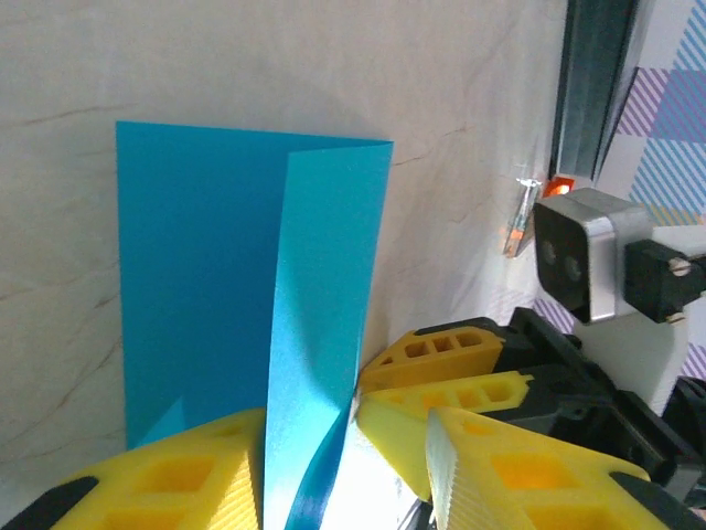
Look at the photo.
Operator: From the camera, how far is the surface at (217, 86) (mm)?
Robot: 84 mm
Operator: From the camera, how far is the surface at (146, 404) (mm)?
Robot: 88 mm
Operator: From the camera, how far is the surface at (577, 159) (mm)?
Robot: 410 mm
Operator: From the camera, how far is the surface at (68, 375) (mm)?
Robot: 76 mm
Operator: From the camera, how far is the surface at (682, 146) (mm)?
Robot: 576 mm
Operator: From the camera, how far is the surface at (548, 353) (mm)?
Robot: 181 mm
